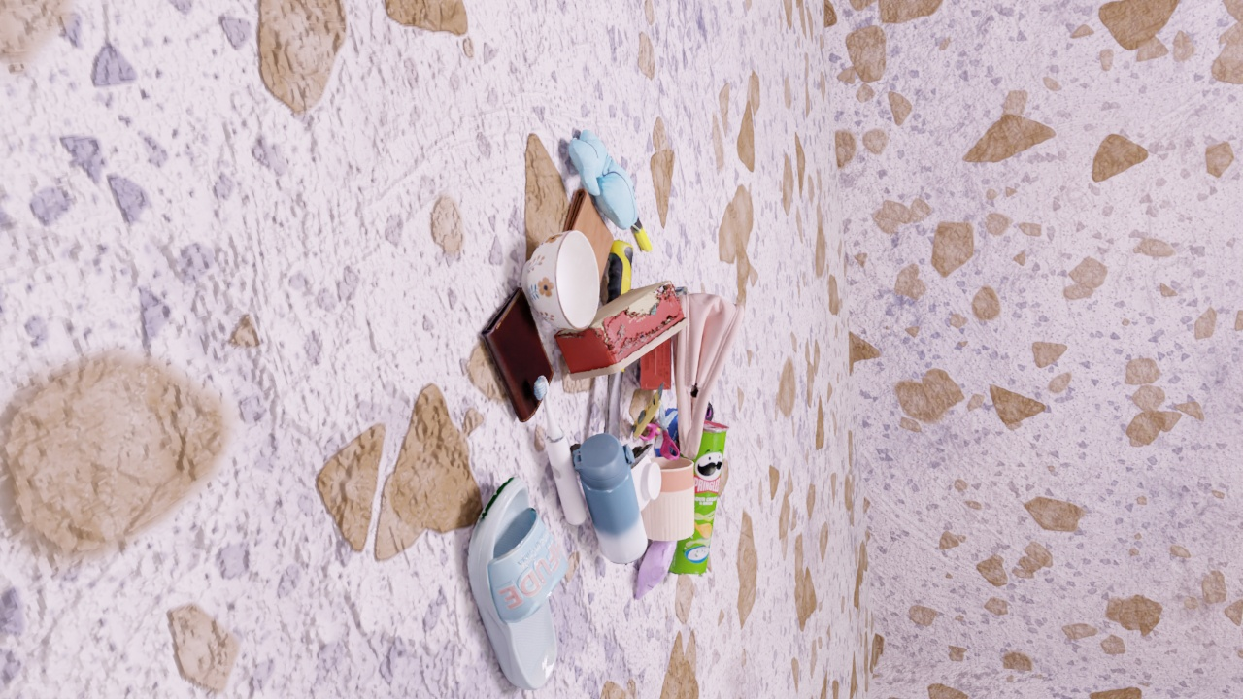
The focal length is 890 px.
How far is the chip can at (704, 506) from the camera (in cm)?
137.9
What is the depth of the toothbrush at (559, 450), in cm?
103.2
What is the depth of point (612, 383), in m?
1.17
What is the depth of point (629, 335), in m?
1.07
